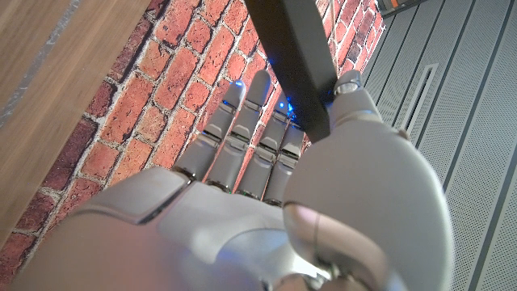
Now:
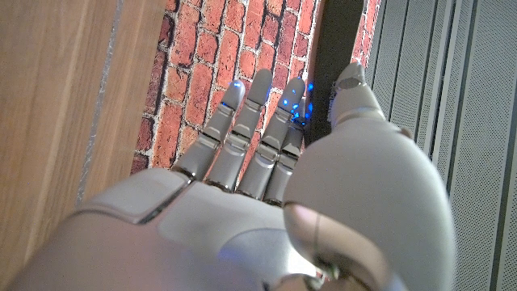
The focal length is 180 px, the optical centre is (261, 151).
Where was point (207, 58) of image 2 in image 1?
[195, 46]
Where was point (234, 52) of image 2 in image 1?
[226, 50]
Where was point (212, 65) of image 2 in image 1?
[199, 55]
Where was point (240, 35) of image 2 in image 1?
[236, 37]
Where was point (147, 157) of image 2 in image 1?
[97, 124]
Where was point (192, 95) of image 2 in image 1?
[168, 77]
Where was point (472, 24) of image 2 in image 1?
[433, 105]
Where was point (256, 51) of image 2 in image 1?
[247, 58]
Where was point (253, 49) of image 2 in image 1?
[245, 55]
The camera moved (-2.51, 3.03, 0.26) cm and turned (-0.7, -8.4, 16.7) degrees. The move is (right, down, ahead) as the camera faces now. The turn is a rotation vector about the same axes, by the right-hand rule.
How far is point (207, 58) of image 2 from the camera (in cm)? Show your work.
Same point in image 1: (195, 46)
Lens distortion: small, but non-square pixels can throw off triangulation
Depth by eye ≈ 58.0 cm
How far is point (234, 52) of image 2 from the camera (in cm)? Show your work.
Same point in image 1: (226, 50)
Lens distortion: small, but non-square pixels can throw off triangulation
Depth by eye ≈ 61.0 cm
